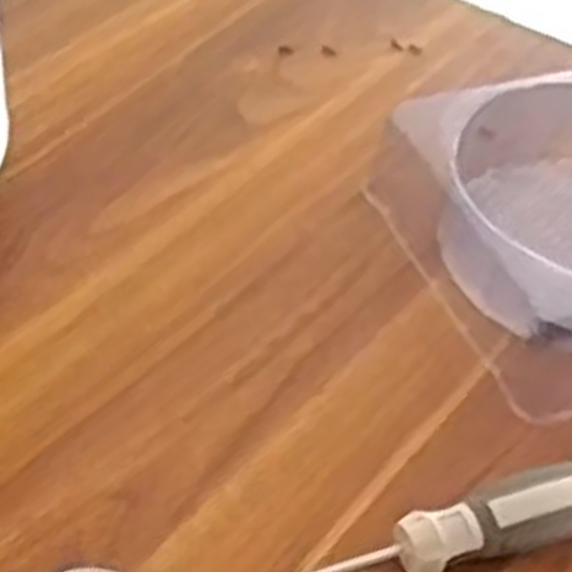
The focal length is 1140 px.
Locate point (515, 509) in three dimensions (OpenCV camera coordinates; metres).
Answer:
(0.083, 0.081, 0.416)

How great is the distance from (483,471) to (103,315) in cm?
17.7

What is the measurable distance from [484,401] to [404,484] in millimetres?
61

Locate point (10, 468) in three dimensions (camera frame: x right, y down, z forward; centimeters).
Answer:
(-10.7, 7.1, 43.5)

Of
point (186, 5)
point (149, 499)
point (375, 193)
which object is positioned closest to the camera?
point (149, 499)

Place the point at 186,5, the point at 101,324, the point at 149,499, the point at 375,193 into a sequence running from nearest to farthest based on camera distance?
the point at 149,499 → the point at 101,324 → the point at 375,193 → the point at 186,5

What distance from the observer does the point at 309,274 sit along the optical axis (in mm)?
536

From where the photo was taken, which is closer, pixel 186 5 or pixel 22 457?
pixel 22 457

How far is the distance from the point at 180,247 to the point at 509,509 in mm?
208

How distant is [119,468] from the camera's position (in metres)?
0.44

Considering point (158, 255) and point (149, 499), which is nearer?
point (149, 499)

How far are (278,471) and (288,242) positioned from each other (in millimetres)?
140

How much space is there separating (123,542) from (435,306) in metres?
0.19

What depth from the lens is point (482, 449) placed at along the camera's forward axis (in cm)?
47.0

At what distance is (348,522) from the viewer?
0.43 m

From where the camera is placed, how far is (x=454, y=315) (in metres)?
0.52

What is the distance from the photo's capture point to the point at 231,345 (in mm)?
495

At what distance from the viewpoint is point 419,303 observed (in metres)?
0.53

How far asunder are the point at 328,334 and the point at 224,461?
0.09 metres

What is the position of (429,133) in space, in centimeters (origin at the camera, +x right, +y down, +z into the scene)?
(6.6, -7.1, 54.2)

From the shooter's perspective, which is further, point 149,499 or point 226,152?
point 226,152

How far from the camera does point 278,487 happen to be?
1.451ft

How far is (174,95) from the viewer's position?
2.079 feet
